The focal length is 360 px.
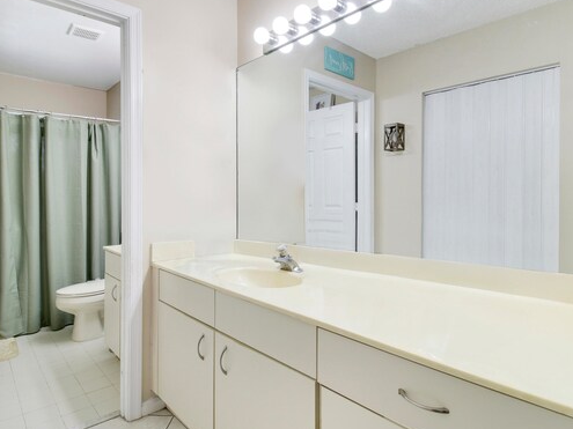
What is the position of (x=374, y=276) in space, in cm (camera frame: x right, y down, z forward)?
(35, 25, 144)

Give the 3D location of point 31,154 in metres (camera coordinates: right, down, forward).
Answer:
(-2.04, -0.48, 2.74)

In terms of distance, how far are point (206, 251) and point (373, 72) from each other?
4.05 feet

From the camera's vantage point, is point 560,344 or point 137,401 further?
point 137,401

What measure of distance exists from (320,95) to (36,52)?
2465mm

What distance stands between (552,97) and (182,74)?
5.15 feet

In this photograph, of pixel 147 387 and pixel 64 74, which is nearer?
pixel 147 387

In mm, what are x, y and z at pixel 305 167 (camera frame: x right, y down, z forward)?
(92, -245, 1843)

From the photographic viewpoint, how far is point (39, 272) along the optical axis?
9.31ft

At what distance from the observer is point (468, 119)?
1267 mm

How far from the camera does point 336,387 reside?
91cm

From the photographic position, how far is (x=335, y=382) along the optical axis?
908 millimetres

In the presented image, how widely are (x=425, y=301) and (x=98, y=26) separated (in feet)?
8.47

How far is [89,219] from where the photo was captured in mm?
3089

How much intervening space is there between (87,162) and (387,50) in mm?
2721

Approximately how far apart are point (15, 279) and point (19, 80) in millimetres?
1847

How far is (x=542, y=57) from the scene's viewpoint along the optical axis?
1.10 m

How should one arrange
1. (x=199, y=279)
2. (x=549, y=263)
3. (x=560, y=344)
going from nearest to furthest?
(x=560, y=344)
(x=549, y=263)
(x=199, y=279)

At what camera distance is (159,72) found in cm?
174

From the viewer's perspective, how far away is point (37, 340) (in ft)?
8.66

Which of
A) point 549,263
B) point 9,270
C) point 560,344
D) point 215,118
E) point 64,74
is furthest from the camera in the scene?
point 64,74

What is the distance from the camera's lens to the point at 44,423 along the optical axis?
165 cm

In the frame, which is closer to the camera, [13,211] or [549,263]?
[549,263]
